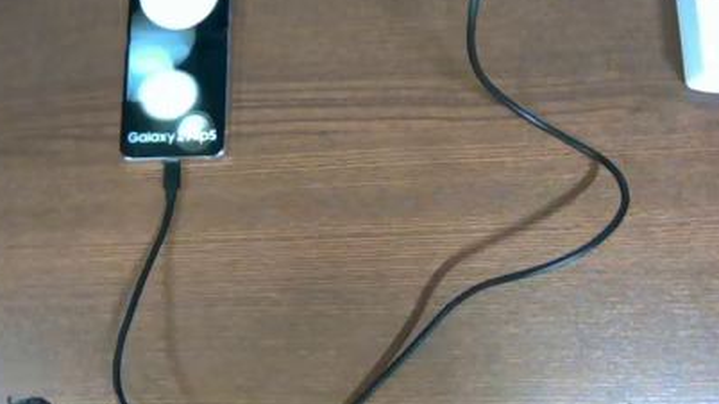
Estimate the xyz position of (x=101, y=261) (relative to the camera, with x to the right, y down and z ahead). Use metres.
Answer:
(-0.168, 0.039, 0.371)

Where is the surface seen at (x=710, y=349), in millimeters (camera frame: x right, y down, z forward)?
(208, 88, 345)

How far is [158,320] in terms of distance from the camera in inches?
14.26

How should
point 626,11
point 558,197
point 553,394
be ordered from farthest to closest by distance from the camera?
1. point 626,11
2. point 558,197
3. point 553,394

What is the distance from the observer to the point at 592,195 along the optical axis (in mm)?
367

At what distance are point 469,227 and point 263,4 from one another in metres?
0.208

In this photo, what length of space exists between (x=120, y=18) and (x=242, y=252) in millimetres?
191

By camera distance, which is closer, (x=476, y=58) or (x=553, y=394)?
(x=553, y=394)

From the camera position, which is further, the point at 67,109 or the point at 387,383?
the point at 67,109

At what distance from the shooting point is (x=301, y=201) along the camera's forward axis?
1.227 feet

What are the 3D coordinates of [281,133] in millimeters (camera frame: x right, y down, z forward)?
(-51, -45, 384)

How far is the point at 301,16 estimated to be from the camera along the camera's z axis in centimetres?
40.1

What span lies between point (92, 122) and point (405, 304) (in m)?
0.244

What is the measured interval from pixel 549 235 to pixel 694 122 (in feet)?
0.389

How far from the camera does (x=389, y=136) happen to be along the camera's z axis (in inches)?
14.98

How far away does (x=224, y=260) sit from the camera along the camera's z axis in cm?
36.8

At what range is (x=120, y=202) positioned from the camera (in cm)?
37.9

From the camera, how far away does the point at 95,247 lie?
37.3 centimetres

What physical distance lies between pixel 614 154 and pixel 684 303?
99 millimetres

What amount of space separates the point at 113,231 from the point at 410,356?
0.682 ft

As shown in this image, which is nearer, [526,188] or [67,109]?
[526,188]

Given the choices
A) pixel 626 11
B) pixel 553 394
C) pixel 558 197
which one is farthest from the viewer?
pixel 626 11

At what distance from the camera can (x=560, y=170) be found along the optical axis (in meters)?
0.371
